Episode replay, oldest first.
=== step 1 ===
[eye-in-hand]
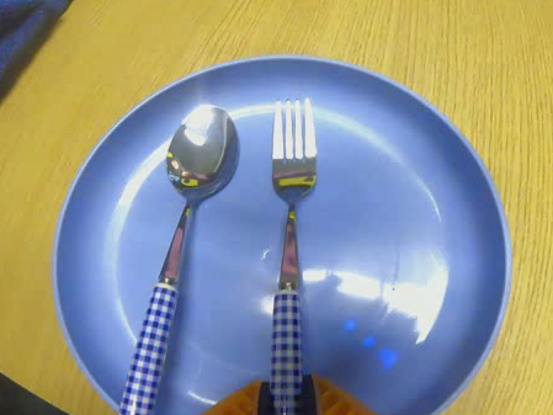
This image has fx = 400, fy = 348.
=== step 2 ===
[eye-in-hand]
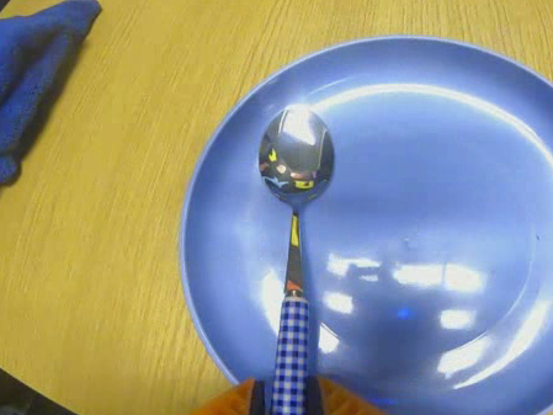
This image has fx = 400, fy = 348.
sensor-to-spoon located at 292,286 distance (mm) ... 160
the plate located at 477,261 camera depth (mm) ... 160
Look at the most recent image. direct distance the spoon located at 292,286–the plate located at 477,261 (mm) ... 82
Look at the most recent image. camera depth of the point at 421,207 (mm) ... 172
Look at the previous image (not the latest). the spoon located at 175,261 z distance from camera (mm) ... 171
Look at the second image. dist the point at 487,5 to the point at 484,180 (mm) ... 154
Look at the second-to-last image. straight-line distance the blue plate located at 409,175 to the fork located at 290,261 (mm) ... 76
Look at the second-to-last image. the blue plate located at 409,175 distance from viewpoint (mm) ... 189
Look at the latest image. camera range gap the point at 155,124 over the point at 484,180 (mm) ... 68
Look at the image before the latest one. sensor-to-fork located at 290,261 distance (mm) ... 171
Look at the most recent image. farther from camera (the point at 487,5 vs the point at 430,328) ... point at 487,5
